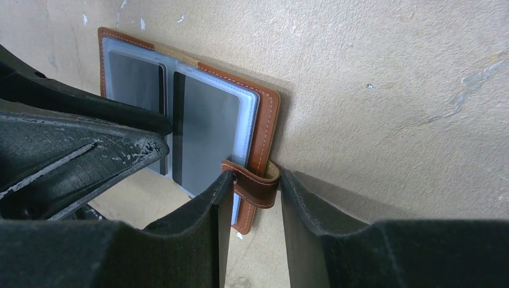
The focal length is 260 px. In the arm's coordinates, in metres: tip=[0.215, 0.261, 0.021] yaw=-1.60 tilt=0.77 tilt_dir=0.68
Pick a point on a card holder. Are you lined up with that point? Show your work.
Card holder: at (255, 187)
Spot straight below the gripper: (256, 174)
Offset right in the image ≈ -0.001 m
Offset up in the image ≈ -0.008 m
Image right, in the arm's axes = (cos(yaw), sin(yaw)) = (cos(-1.60), sin(-1.60)) = (-0.029, -1.000)
Image up, in the arm's axes = (-sin(yaw), cos(yaw)) = (1.000, -0.029)
Move = offset right * image right + offset up * image up = -0.001 * (-0.029, -1.000) + (-0.008) * (1.000, -0.029) = (-0.008, 0.001) m
Goal = tip + move = (0.215, 0.261) + (-0.008, 0.001) = (0.207, 0.262) m
Distance to move = sqrt((-0.008)^2 + 0.001^2) = 0.008 m
Lined up (within 0.02 m)? 0.008 < 0.02, so yes
